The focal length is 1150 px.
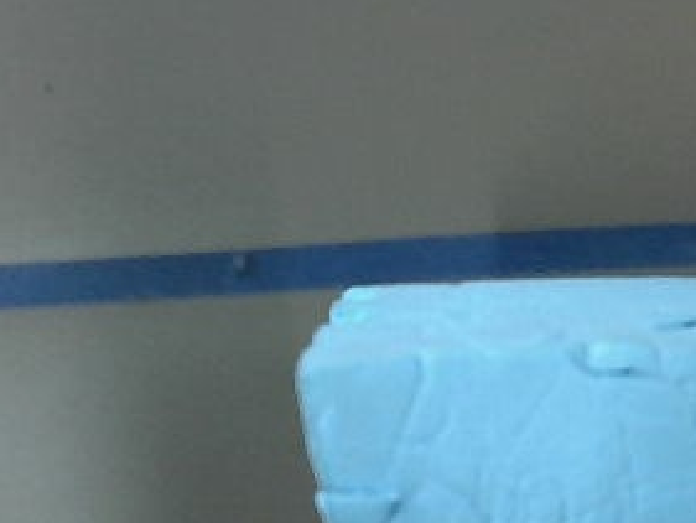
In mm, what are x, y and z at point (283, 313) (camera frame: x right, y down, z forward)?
(-14, 12, 258)

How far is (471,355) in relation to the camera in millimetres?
127

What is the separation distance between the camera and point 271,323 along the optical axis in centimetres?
25.9

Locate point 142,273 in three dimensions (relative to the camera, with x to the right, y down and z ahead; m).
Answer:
(-0.045, 0.003, 0.261)

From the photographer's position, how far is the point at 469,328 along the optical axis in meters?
0.140

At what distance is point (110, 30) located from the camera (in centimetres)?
25.9

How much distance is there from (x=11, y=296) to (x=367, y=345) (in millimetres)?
152

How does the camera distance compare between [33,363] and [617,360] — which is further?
[33,363]

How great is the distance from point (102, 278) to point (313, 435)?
0.460 ft

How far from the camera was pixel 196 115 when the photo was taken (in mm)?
258

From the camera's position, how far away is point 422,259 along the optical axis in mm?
254

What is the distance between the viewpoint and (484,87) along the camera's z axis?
0.826 ft

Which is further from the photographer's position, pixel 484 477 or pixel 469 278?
pixel 469 278

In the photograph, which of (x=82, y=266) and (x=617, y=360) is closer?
(x=617, y=360)

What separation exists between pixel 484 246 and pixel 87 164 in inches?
3.49

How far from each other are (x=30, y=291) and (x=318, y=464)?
0.483 ft

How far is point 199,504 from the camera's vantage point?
26.2cm

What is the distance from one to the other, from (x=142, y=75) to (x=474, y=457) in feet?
0.510

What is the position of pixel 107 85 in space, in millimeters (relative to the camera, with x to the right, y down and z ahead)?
(-52, -38, 260)

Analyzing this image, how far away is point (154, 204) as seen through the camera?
0.853 feet
